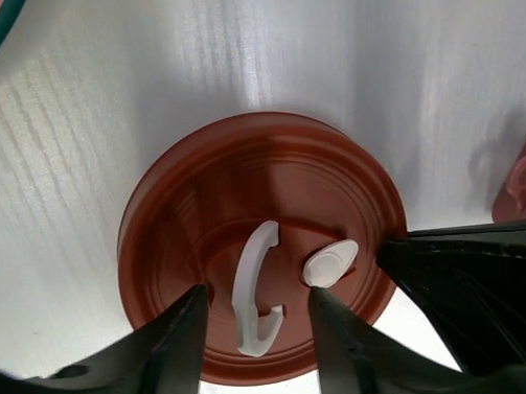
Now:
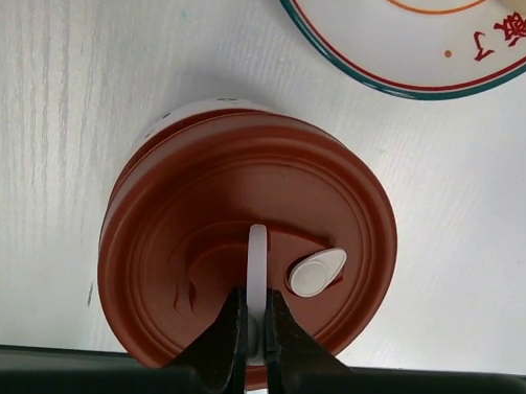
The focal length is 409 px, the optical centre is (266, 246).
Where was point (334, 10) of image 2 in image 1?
out of view
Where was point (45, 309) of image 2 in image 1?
out of view
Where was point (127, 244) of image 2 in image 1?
moved
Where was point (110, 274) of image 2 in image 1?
moved
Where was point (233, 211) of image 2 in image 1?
moved
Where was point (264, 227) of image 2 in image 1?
moved
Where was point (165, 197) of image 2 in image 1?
moved
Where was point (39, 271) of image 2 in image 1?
out of view
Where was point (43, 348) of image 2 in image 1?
out of view
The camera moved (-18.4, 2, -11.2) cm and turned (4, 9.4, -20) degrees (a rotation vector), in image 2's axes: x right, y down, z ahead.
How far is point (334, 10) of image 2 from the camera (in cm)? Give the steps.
In image 1: out of view, so can't triangulate
Depth by eye ~ 17.9 cm
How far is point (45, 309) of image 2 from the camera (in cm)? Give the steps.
In image 1: out of view, so can't triangulate
Depth by eye ~ 23.2 cm
